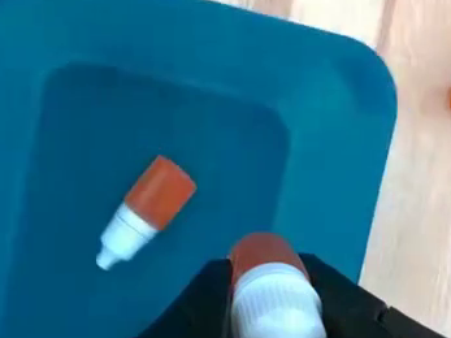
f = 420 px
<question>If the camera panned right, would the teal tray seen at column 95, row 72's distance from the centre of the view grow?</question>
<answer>Yes</answer>
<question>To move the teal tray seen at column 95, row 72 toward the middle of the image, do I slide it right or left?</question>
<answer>Right</answer>
